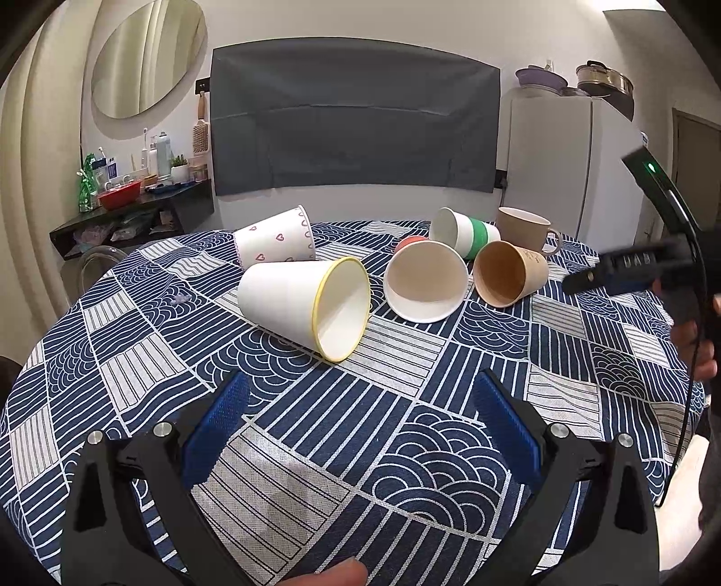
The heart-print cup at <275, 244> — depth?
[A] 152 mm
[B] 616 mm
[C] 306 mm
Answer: C
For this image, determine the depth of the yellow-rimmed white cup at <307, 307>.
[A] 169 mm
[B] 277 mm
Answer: A
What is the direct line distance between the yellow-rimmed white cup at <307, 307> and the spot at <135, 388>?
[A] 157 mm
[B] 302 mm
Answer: A
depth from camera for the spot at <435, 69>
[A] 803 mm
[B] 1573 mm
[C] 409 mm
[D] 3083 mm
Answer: A
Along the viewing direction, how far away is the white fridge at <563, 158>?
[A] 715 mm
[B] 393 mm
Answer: A
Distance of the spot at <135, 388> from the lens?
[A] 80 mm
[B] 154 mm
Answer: B
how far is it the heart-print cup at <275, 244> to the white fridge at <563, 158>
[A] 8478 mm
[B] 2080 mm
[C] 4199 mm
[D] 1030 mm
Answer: D
